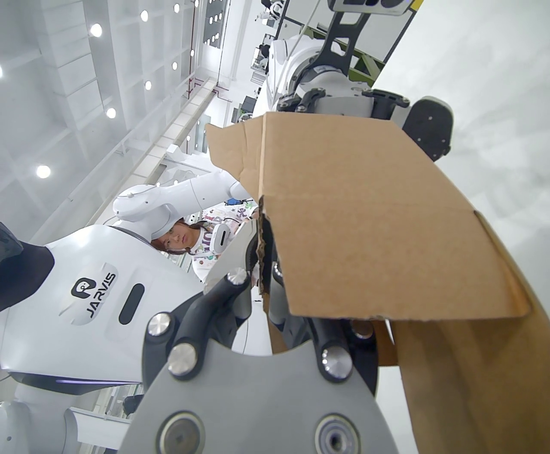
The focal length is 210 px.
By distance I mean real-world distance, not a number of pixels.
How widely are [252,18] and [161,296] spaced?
7.004 m

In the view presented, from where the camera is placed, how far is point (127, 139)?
4972 millimetres

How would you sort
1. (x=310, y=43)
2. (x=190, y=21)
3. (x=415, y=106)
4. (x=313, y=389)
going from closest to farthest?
(x=313, y=389)
(x=415, y=106)
(x=310, y=43)
(x=190, y=21)

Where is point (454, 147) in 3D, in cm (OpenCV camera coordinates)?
(24.9, -9.1, 25.8)

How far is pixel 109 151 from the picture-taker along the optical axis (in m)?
4.550

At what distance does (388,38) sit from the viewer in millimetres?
1190

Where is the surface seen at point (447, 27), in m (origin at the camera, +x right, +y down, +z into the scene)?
(0.293, -0.307, 0.292)

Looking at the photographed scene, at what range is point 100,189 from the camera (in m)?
4.486

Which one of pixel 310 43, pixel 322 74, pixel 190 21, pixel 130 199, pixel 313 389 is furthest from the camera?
pixel 190 21

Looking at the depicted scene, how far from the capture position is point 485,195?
0.690 ft

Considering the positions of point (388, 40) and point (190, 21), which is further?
point (190, 21)

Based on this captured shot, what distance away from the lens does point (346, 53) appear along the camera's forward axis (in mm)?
211

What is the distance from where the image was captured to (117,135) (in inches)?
184.09

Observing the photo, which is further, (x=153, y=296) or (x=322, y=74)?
(x=153, y=296)

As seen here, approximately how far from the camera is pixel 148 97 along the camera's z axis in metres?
5.223

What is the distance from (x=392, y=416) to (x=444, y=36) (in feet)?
1.904

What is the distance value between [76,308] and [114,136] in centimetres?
580.9

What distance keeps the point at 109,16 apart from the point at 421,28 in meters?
5.732

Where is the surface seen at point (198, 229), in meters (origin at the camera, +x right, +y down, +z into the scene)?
(-0.362, 0.068, 1.041)

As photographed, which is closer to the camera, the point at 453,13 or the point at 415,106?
the point at 415,106

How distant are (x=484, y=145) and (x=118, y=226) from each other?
0.653 meters

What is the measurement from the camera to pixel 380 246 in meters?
0.062

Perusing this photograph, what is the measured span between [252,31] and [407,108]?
6943 millimetres
